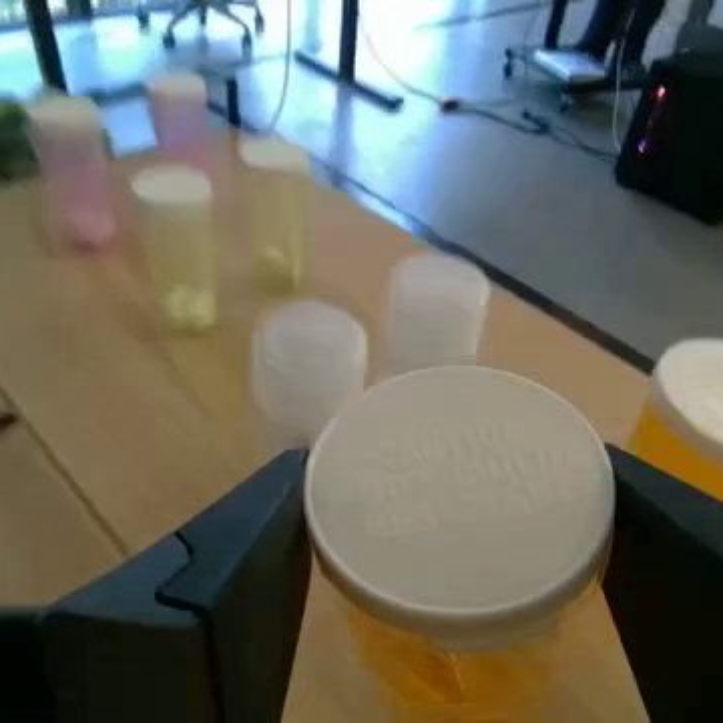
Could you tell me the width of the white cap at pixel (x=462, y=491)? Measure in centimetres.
4.3 centimetres
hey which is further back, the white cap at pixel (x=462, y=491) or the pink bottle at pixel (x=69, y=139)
The pink bottle
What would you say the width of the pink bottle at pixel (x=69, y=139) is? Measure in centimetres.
2.8 centimetres
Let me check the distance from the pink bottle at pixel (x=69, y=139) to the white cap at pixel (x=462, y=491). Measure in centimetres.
24.4 centimetres
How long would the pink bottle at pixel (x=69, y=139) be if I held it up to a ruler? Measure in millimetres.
63 millimetres
